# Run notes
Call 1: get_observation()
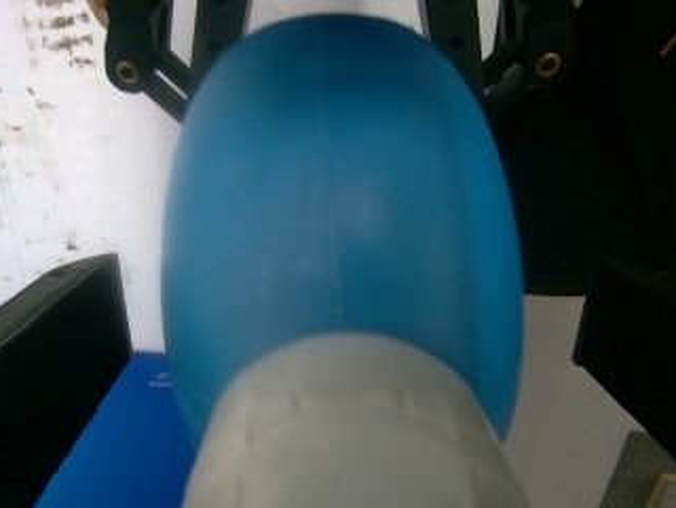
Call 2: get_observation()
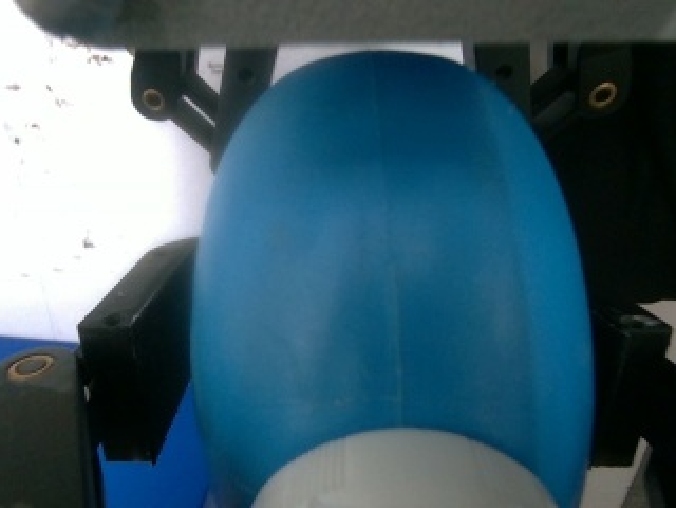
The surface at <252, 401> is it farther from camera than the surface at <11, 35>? nope
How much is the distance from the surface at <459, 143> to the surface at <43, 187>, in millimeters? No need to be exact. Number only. 299
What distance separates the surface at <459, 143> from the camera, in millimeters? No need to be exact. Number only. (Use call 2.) 68
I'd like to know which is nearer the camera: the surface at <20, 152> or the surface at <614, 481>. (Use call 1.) surface at <20, 152>
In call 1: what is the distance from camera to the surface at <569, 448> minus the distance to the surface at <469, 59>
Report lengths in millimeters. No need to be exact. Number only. 1066
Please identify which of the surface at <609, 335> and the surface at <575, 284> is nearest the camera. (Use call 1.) surface at <609, 335>
